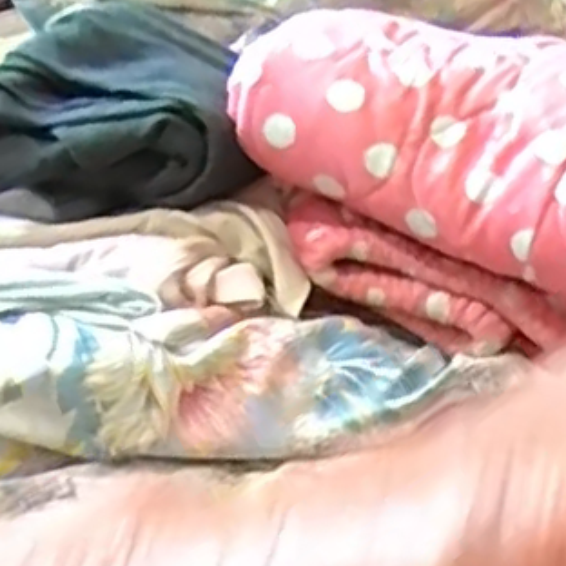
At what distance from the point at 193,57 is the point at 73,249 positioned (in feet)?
0.495

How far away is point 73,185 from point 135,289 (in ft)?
0.258

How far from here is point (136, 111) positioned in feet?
2.071

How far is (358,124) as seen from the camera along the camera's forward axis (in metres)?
0.595

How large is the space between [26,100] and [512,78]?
0.298m

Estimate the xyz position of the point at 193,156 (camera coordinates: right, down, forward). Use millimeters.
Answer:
(-55, -77, 640)

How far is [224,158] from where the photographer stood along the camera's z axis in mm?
662

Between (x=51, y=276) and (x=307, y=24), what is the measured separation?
22.0cm

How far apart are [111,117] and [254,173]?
108mm

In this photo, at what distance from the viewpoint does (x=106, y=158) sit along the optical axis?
0.629 meters

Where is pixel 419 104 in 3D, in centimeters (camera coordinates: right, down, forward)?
(7.9, -10.4, 59.6)

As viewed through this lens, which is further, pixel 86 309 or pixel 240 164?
pixel 240 164

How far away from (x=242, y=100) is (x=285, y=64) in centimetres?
3.4

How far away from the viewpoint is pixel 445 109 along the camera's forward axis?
1.955 feet

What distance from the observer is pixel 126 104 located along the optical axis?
63.7cm

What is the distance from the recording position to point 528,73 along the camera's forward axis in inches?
23.97

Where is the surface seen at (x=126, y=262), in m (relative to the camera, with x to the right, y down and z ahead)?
(-0.092, -0.013, 0.630)

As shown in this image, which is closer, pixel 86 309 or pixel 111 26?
pixel 86 309

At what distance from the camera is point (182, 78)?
66.9 cm

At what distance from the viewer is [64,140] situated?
0.635 meters

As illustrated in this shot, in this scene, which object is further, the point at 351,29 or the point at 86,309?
the point at 351,29
